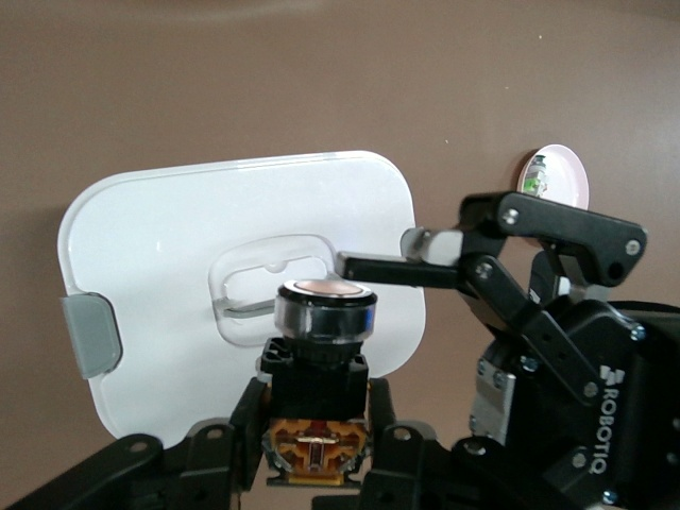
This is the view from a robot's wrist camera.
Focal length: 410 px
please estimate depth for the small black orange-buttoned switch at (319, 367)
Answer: 0.137 m.
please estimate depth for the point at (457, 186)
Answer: 0.667 m.
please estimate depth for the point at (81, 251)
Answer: 0.309 m.
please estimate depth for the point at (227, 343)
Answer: 0.363 m.
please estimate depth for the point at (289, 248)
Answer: 0.387 m.
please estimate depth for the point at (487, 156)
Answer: 0.693 m.
